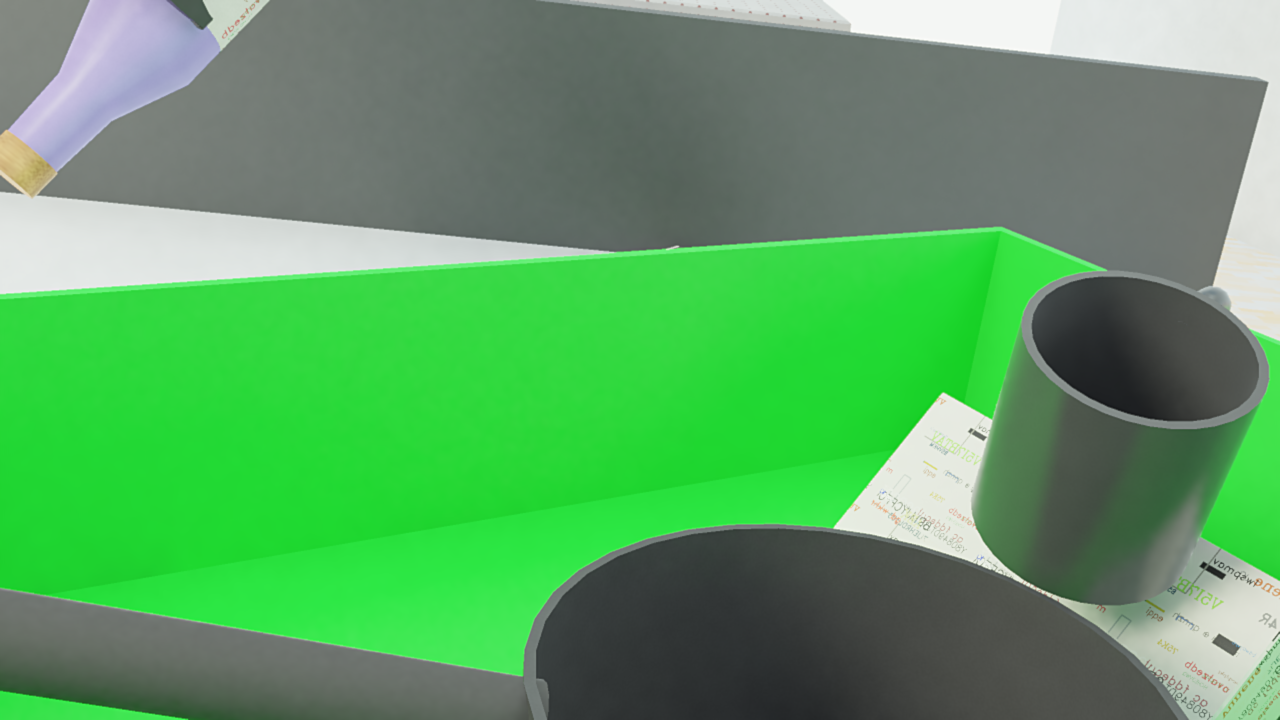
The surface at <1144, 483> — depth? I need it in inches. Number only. 16.2
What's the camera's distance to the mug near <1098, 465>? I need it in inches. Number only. 16.2
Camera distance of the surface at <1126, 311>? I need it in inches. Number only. 18.0
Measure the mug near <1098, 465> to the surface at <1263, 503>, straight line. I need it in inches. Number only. 9.2
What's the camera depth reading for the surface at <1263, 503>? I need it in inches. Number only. 23.8
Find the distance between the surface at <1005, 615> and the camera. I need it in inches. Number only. 16.5
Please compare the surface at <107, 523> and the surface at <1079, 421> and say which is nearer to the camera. surface at <1079, 421>
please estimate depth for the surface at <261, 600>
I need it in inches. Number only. 21.0
